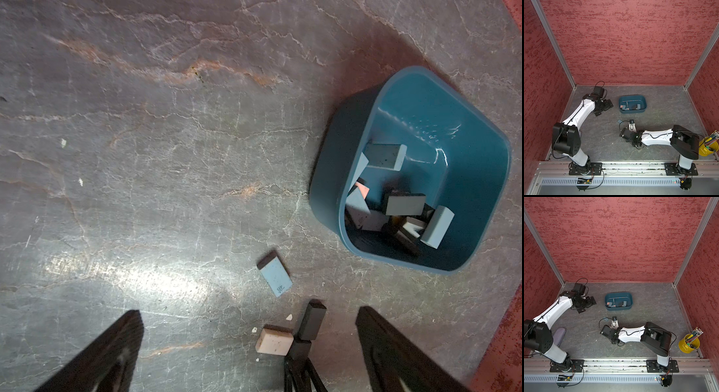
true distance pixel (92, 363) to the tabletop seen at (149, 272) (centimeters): 15.0
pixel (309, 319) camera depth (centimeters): 28.8
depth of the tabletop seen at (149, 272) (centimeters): 20.3
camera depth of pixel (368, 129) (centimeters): 18.4
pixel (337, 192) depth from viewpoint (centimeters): 19.6
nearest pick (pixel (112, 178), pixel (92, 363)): pixel (92, 363)
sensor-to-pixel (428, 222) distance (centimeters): 28.4
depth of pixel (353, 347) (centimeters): 35.3
